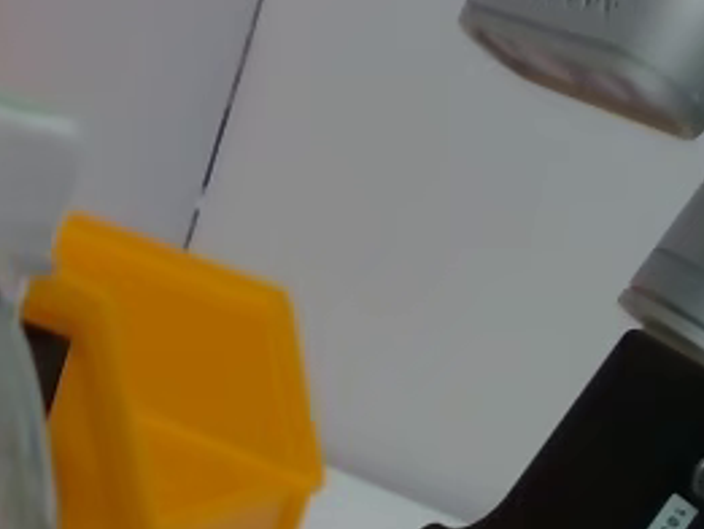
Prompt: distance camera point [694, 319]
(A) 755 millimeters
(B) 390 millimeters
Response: (B)

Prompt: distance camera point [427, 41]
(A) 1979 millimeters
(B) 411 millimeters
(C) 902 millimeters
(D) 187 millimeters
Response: (C)

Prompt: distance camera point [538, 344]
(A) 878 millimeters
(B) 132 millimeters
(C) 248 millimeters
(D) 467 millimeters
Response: (A)

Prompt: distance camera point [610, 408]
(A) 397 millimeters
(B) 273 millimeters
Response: (A)

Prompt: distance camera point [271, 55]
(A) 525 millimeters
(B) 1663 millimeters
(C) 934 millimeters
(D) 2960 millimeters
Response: (C)

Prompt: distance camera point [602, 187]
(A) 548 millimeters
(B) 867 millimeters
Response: (B)

